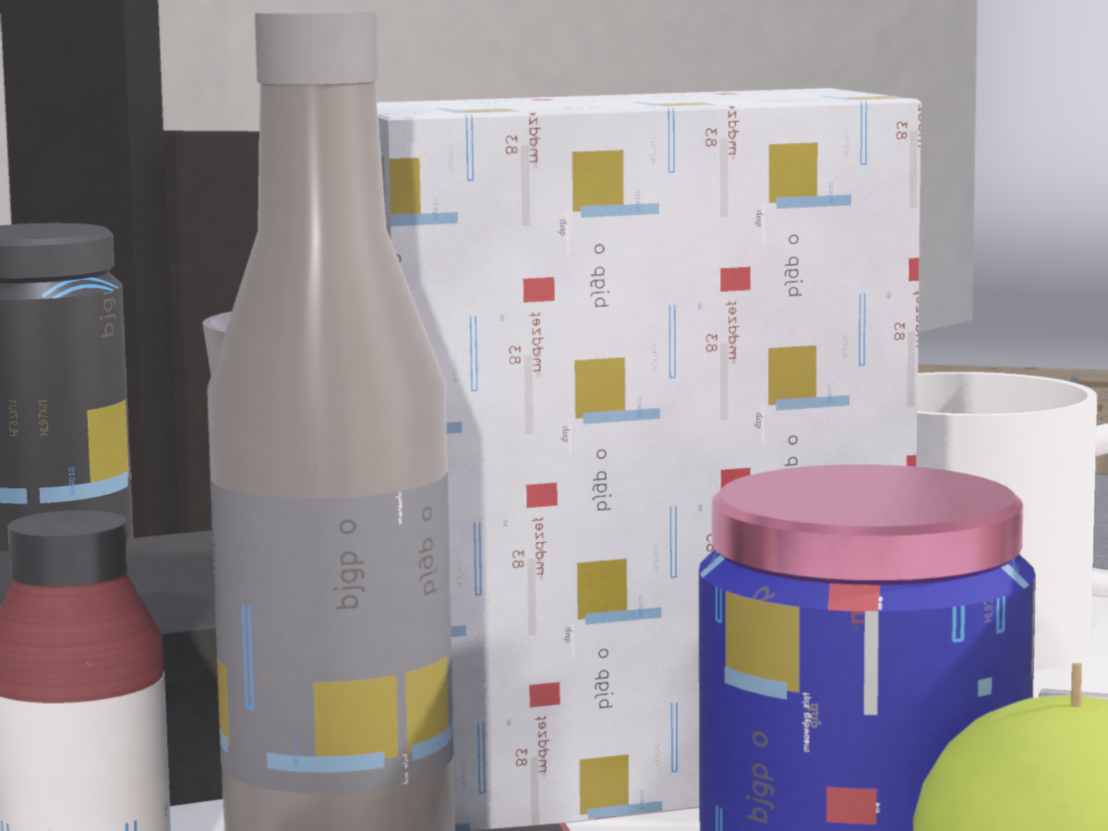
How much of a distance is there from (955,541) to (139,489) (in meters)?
2.204

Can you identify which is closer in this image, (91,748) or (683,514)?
(91,748)

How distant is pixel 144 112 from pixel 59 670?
7.034 feet

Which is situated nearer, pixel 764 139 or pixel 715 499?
pixel 715 499

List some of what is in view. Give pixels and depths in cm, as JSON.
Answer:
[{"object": "bottle", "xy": [79, 682], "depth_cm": 65.0}]

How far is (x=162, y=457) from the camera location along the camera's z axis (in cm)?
281.0

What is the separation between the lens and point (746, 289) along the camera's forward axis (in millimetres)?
724

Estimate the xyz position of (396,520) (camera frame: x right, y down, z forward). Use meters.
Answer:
(-0.039, 0.026, 0.635)

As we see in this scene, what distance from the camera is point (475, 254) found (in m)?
0.699

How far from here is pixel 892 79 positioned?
551.6 centimetres

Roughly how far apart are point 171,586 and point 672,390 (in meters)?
0.179

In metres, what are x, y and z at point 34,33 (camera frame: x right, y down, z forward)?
(-0.544, -0.400, 2.709)

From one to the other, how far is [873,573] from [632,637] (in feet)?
0.386

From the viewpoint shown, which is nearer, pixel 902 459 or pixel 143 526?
pixel 902 459

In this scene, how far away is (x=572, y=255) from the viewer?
0.707 m

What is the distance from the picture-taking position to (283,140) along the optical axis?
2.065 feet

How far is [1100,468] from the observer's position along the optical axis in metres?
4.225

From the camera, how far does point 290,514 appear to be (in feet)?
2.065
